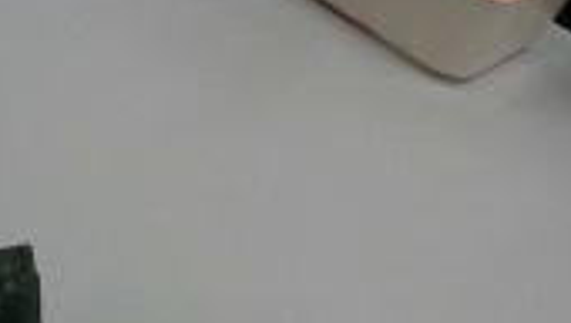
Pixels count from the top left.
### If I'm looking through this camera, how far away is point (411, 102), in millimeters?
I'd say 354 millimeters.

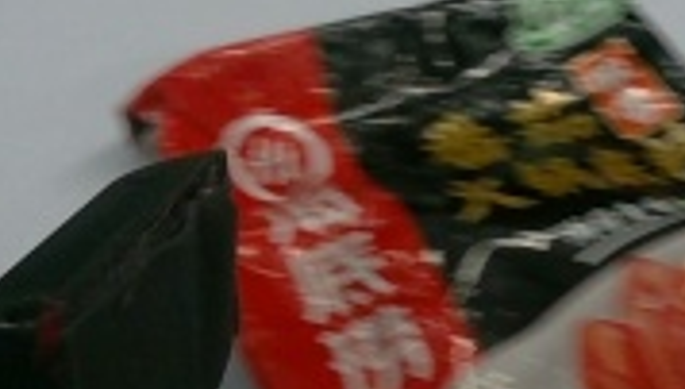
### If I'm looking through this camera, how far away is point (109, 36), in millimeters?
I'd say 265 millimeters.

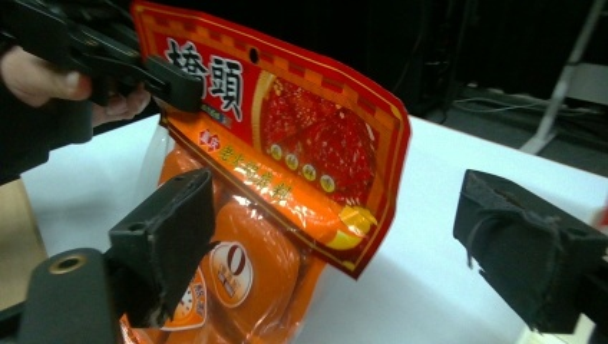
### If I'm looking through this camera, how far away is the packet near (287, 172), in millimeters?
I'd say 171 millimeters.

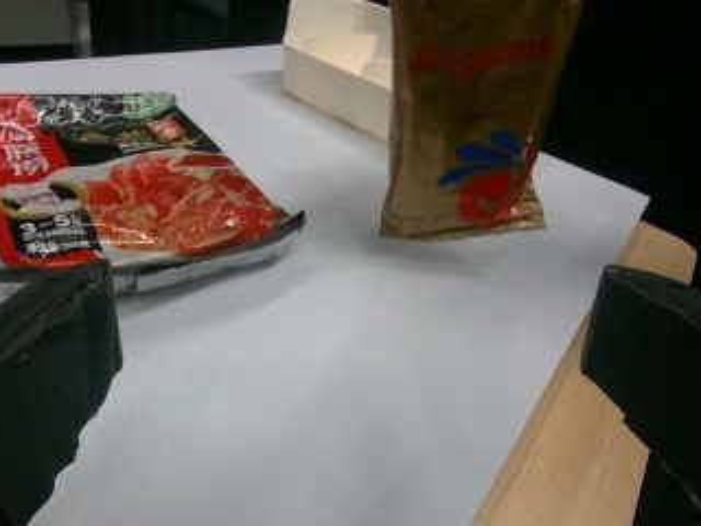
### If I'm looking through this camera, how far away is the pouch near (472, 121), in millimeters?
I'd say 252 millimeters.

